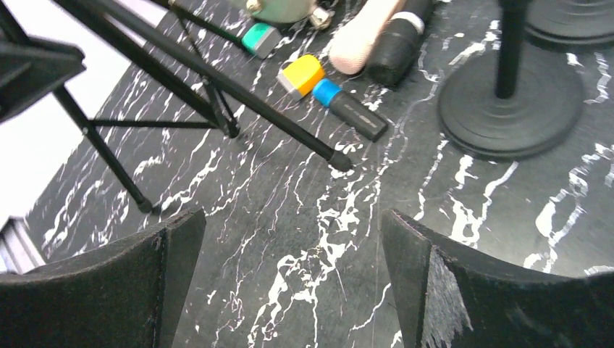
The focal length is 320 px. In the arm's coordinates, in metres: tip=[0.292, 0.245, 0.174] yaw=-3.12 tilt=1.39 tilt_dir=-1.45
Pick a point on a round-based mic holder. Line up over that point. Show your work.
Round-based mic holder: at (510, 114)
Where the gripper would land: (379, 273)
Offset right in the image: about 0.132 m
Offset up in the image: about 0.112 m
Image right, in the arm's axes = (cos(yaw), sin(yaw)) = (cos(-3.12), sin(-3.12)) = (-1.000, -0.022)
Image up, in the arm's axes = (-sin(yaw), cos(yaw)) = (0.022, -1.000)
Move = offset right * image right + offset up * image up = 0.132 * (-1.000, -0.022) + 0.112 * (0.022, -1.000) = (-0.130, -0.115) m
New position = tip + move = (0.292, 0.245) + (-0.130, -0.115) = (0.162, 0.130) m
Distance to move = sqrt((-0.130)^2 + (-0.115)^2) = 0.174 m
Lined up to begin with (within 0.02 m)? 0.174 >= 0.02, so no
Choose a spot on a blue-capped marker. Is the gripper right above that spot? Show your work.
Blue-capped marker: at (348, 109)
Where the gripper would land: (379, 273)
Offset right in the image: about -0.007 m
Offset up in the image: about 0.172 m
Image right, in the arm's axes = (cos(yaw), sin(yaw)) = (cos(-3.12), sin(-3.12)) = (-1.000, -0.022)
Image up, in the arm's axes = (-sin(yaw), cos(yaw)) = (0.022, -1.000)
Move = offset right * image right + offset up * image up = -0.007 * (-1.000, -0.022) + 0.172 * (0.022, -1.000) = (0.011, -0.172) m
New position = tip + move = (0.292, 0.245) + (0.011, -0.172) = (0.303, 0.073) m
Distance to move = sqrt(0.011^2 + (-0.172)^2) = 0.172 m
Lined up (within 0.02 m)? 0.172 >= 0.02, so no
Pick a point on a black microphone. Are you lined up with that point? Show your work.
Black microphone: at (397, 45)
Where the gripper would land: (379, 273)
Offset right in the image: about 0.058 m
Offset up in the image: about 0.211 m
Image right, in the arm's axes = (cos(yaw), sin(yaw)) = (cos(-3.12), sin(-3.12)) = (-1.000, -0.022)
Image up, in the arm's axes = (-sin(yaw), cos(yaw)) = (0.022, -1.000)
Move = offset right * image right + offset up * image up = 0.058 * (-1.000, -0.022) + 0.211 * (0.022, -1.000) = (-0.053, -0.212) m
New position = tip + move = (0.292, 0.245) + (-0.053, -0.212) = (0.239, 0.033) m
Distance to move = sqrt((-0.053)^2 + (-0.212)^2) = 0.219 m
Lined up (within 0.02 m)? 0.219 >= 0.02, so no
